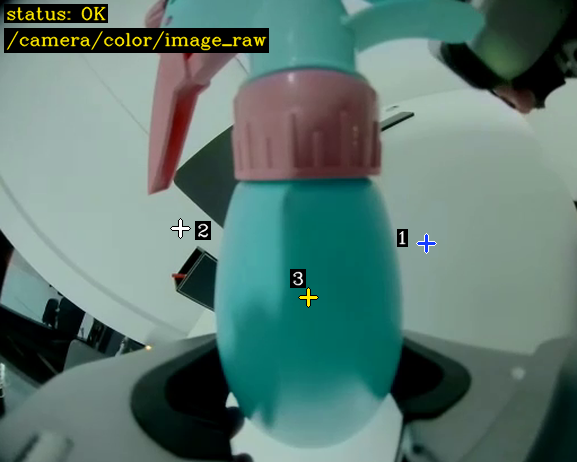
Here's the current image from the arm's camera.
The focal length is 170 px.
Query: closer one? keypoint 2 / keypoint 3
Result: keypoint 3
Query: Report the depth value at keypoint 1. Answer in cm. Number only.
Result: 17.3
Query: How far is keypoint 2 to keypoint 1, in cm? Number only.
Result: 63.1
